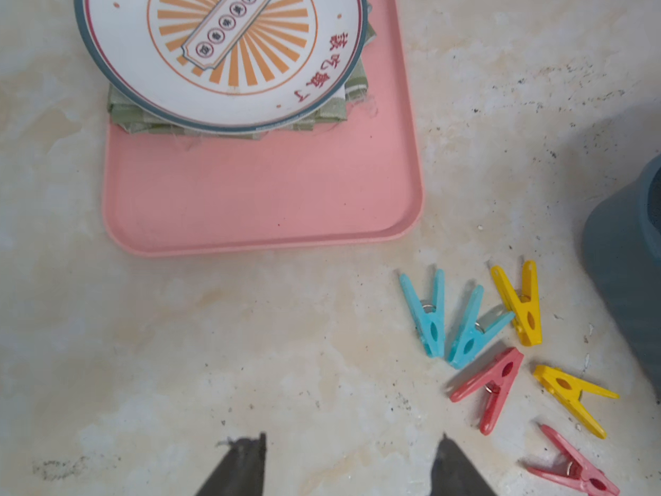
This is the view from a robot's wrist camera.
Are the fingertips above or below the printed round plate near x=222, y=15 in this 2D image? Below.
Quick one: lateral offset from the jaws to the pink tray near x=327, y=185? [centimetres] Left: 0.4 cm.
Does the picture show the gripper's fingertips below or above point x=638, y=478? Above.
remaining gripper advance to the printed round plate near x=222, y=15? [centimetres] 24.7 cm.
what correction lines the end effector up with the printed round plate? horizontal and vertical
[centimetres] Left: 8.3 cm, up: 11.1 cm.
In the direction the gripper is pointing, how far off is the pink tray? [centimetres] 18.8 cm.
